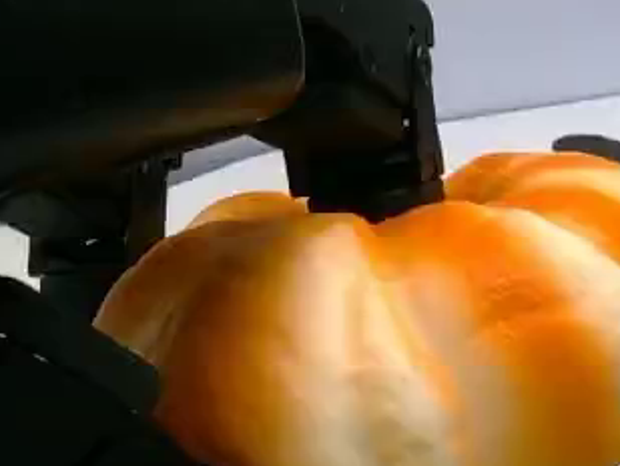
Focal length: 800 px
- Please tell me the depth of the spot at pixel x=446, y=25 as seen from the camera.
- 47.7 centimetres.
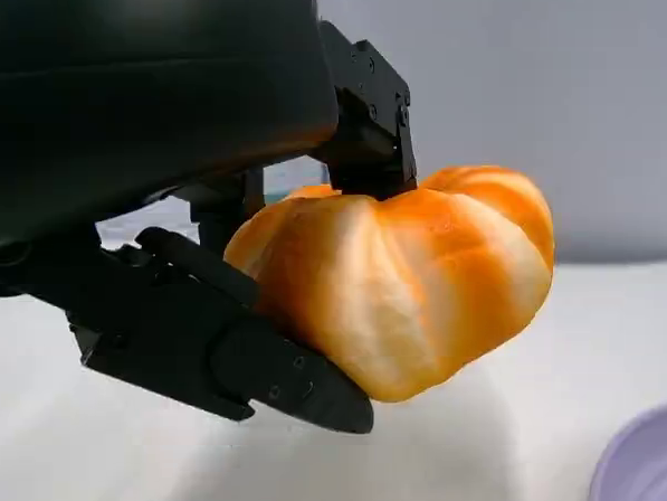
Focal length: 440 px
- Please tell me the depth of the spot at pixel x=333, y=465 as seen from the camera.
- 21.2 centimetres.
